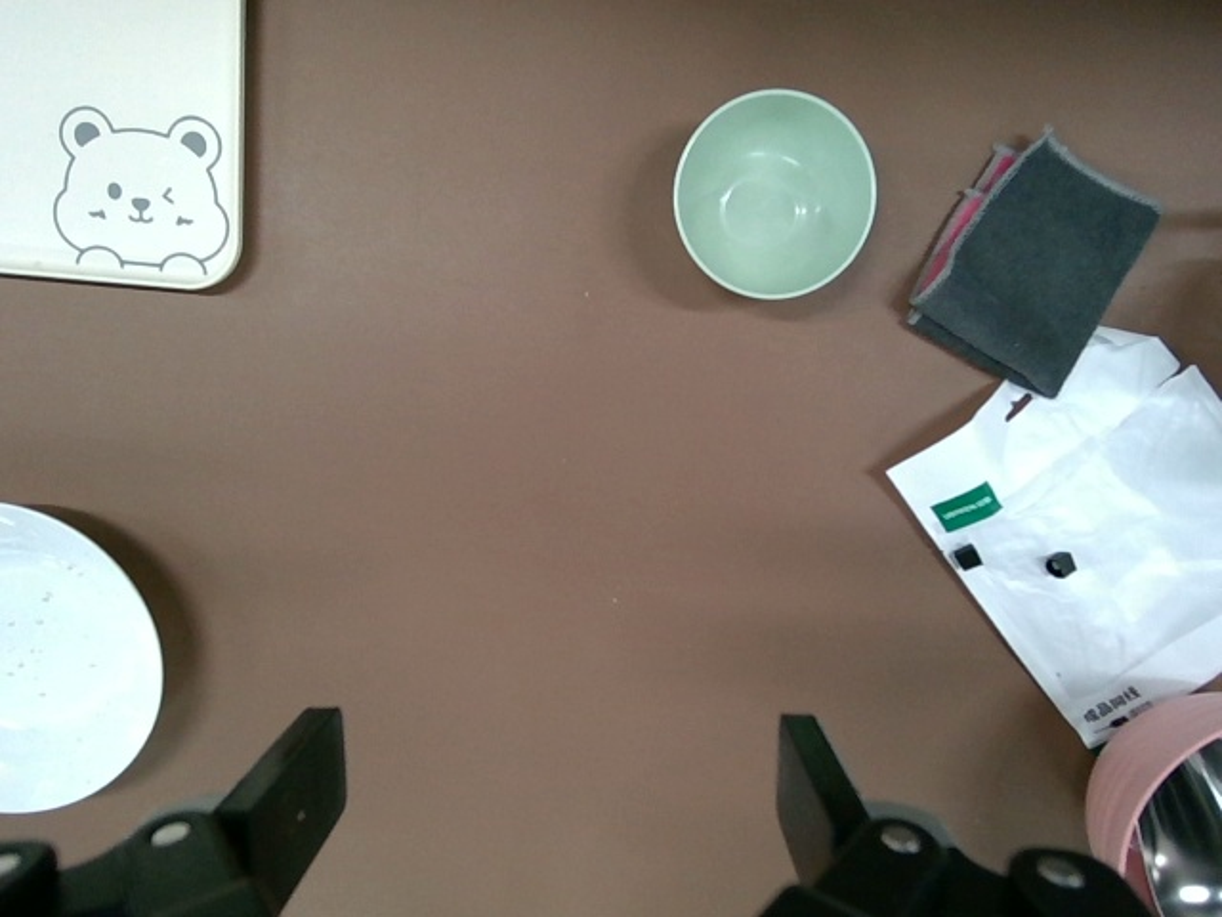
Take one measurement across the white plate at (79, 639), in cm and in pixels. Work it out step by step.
Actual size ≈ 18.8 cm
Edge pixels: (81, 535), (81, 797)
Apparent size = 797 - 535 = 262 px
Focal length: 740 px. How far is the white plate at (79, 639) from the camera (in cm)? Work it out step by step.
Distance from the camera = focal length × actual size / apparent size = 740 × 18.8 / 262 = 53.1 cm
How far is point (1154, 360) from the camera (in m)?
0.51
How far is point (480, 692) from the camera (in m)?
0.54
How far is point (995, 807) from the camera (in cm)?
55.7
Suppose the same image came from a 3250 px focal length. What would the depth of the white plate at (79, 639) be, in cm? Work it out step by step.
Distance from the camera = focal length × actual size / apparent size = 3250 × 18.8 / 262 = 233.2 cm
